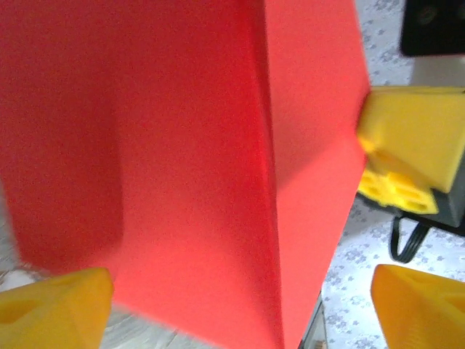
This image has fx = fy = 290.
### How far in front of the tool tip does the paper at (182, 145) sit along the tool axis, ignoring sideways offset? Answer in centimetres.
1.7 cm

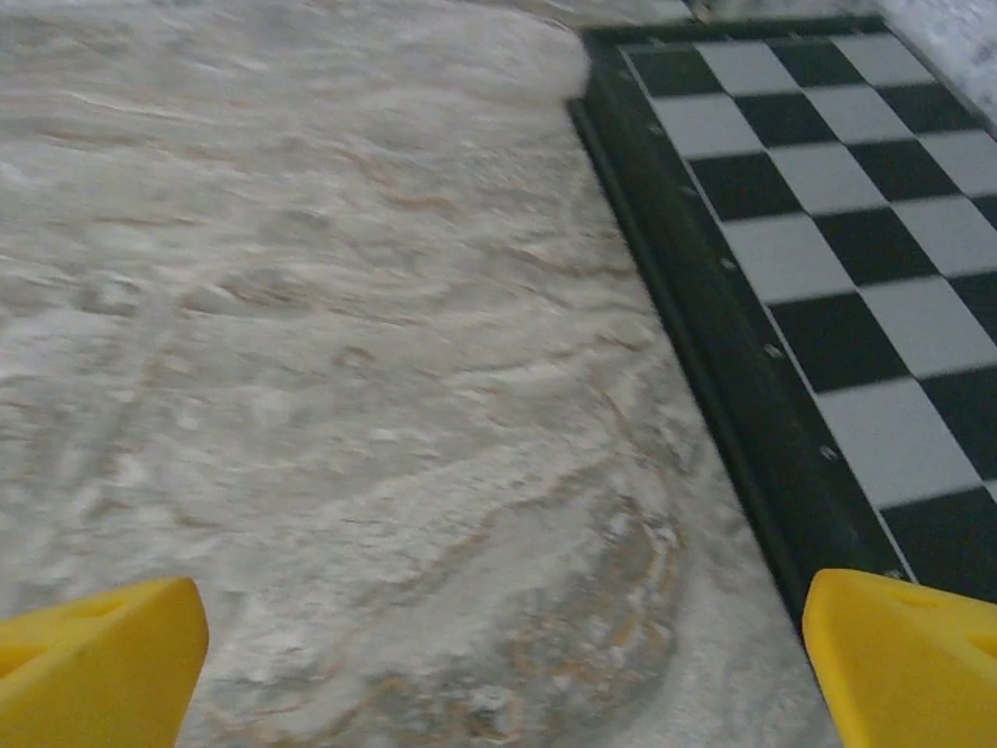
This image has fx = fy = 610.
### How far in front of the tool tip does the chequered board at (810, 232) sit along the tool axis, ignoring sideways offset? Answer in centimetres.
17.5 cm

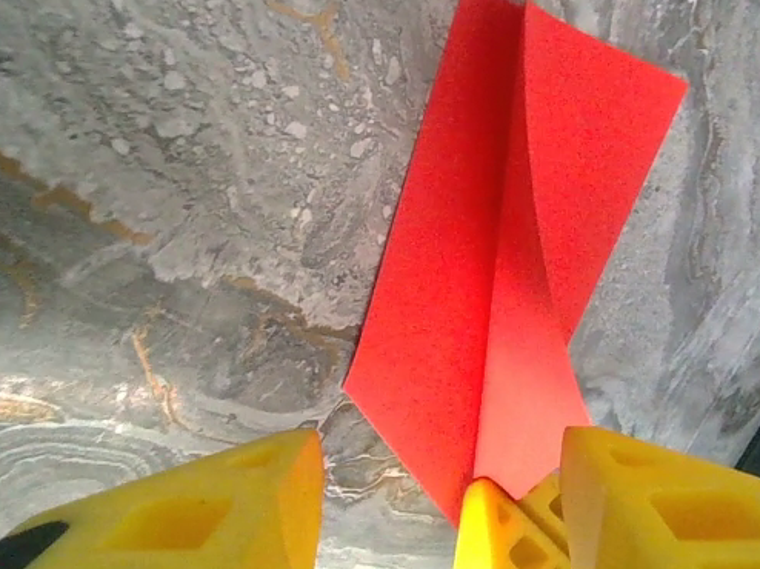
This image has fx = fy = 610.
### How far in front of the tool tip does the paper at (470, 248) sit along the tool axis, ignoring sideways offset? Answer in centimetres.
7.6 cm

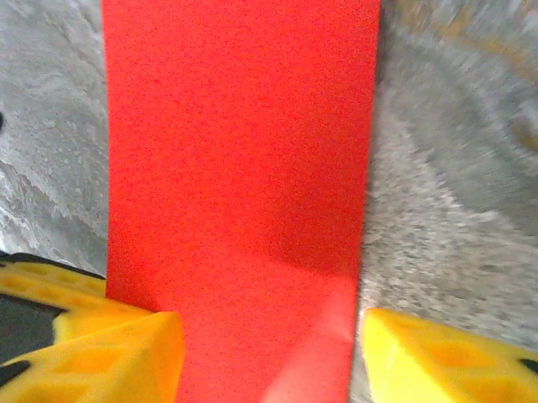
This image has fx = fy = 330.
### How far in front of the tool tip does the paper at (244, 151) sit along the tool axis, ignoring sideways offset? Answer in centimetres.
3.7 cm

